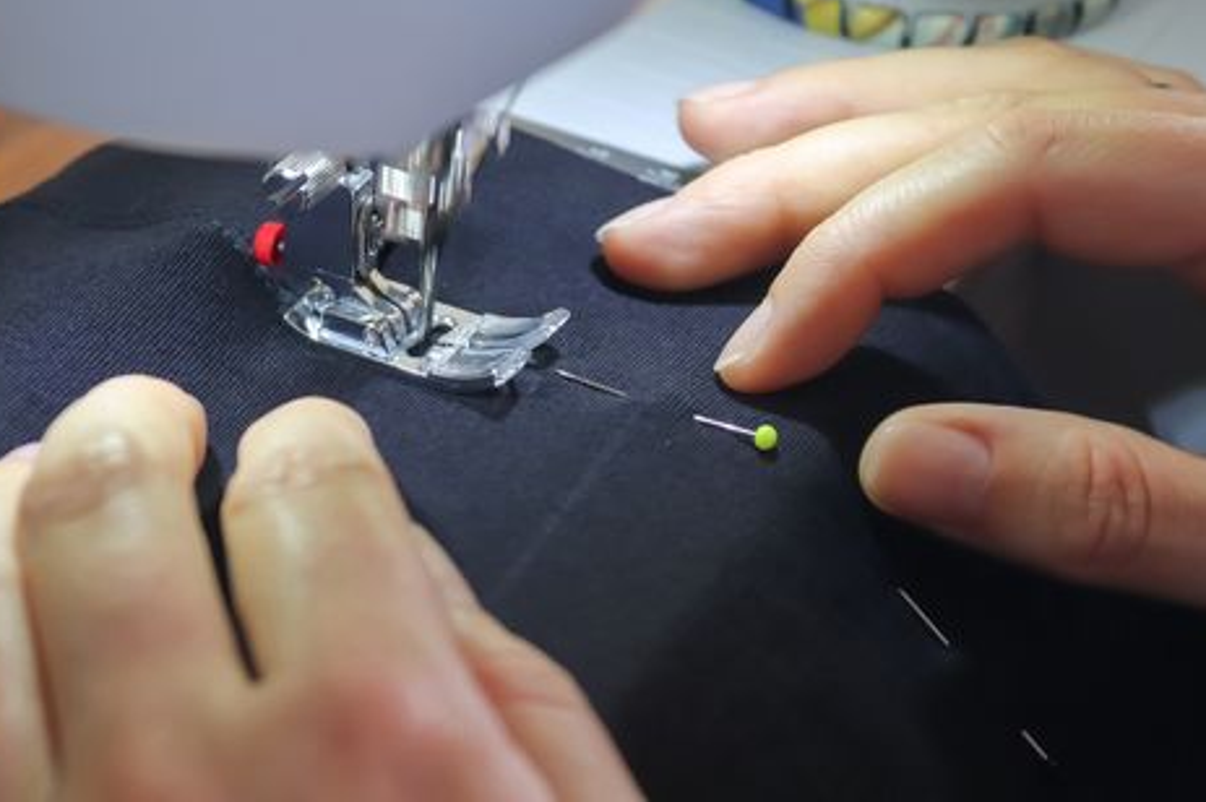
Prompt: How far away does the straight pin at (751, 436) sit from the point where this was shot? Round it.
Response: In camera coordinates, the straight pin at (751, 436) has a depth of 36 centimetres.

